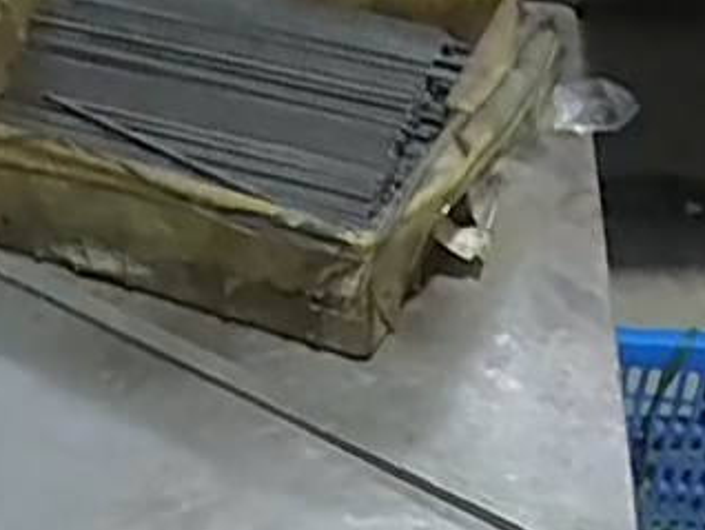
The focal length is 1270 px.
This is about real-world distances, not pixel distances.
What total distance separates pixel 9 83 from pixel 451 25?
0.216m

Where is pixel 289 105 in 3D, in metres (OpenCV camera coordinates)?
(-0.029, -0.074, 0.592)

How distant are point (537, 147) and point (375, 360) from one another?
0.158m

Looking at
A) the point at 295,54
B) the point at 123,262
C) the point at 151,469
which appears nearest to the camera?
the point at 151,469

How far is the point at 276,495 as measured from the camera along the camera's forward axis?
0.477 m

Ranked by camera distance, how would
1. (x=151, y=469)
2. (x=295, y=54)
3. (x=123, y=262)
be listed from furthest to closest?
(x=295, y=54) → (x=123, y=262) → (x=151, y=469)

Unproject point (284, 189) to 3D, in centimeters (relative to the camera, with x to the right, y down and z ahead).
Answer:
(-2.9, -3.3, 55.4)

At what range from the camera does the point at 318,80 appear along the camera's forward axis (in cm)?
59.8

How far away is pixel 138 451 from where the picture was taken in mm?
493

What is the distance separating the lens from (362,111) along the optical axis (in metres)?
0.583

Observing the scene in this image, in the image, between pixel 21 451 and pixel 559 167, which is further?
pixel 559 167

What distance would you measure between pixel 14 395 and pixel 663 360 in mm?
692

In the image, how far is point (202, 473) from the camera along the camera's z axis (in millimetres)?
484

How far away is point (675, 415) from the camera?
44.69 inches

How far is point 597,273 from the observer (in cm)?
55.6

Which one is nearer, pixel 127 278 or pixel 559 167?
pixel 127 278

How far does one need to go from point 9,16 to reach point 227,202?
0.644ft

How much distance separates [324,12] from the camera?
0.618m

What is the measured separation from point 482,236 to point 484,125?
0.191 feet

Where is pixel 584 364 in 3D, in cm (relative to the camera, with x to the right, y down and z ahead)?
(9.4, 4.1, 52.0)

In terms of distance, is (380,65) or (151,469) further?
(380,65)

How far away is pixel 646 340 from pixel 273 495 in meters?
0.654

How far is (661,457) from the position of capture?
1.171 metres
